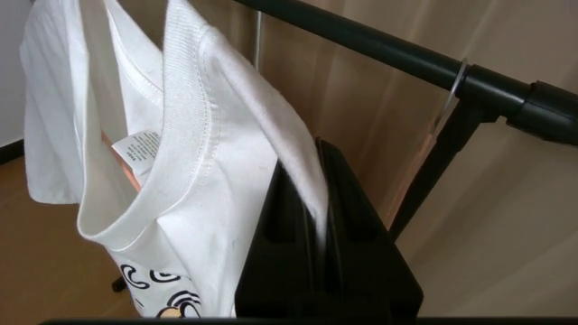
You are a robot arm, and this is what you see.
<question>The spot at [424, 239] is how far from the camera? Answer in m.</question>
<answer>0.596 meters</answer>
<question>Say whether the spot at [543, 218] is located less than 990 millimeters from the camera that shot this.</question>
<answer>Yep</answer>
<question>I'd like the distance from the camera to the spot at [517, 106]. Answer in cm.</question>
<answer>21.3 centimeters</answer>
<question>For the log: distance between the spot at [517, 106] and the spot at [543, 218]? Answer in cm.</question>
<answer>32.9 centimeters</answer>
